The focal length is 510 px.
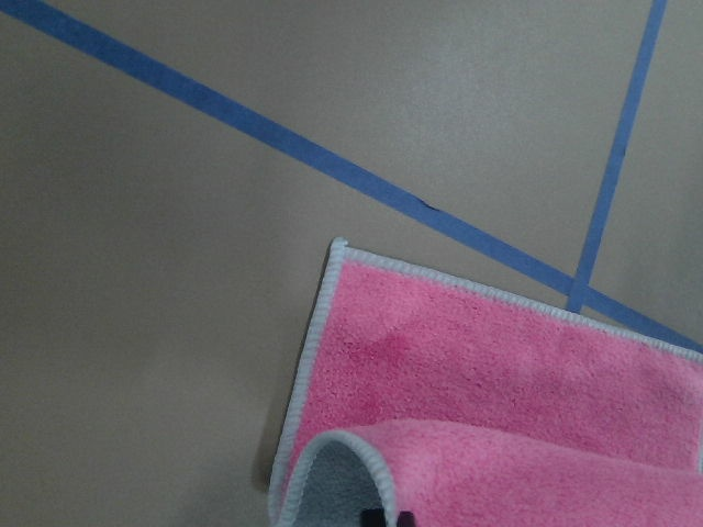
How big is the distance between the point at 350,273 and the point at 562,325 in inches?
4.64

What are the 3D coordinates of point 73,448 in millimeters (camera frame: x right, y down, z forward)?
(-102, 67, 186)

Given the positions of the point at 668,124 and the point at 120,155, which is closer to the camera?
the point at 120,155

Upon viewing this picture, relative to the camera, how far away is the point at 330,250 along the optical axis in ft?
0.73

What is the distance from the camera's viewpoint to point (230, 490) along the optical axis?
205 mm

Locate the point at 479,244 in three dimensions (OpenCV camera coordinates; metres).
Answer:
(0.062, -0.010, 0.248)

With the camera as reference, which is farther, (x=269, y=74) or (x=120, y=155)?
(x=269, y=74)

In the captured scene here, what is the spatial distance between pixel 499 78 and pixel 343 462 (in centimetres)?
19.5

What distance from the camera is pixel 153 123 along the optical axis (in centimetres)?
19.8

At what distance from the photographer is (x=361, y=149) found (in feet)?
0.75

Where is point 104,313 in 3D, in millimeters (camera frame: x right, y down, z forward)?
(-92, 18, 191)

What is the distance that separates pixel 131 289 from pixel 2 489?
0.08 metres

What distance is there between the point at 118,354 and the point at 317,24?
160 mm

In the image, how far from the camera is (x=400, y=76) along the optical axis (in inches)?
9.27

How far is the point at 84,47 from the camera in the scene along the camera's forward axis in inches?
7.49

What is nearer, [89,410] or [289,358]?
[89,410]

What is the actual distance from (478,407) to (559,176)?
0.13 metres

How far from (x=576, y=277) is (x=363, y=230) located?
122 mm

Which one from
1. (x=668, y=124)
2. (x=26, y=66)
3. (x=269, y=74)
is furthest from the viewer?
(x=668, y=124)

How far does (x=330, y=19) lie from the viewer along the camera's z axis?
0.23 metres

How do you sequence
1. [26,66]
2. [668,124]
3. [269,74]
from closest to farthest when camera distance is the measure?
[26,66]
[269,74]
[668,124]

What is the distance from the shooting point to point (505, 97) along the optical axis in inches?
10.05

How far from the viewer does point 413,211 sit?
0.24 meters
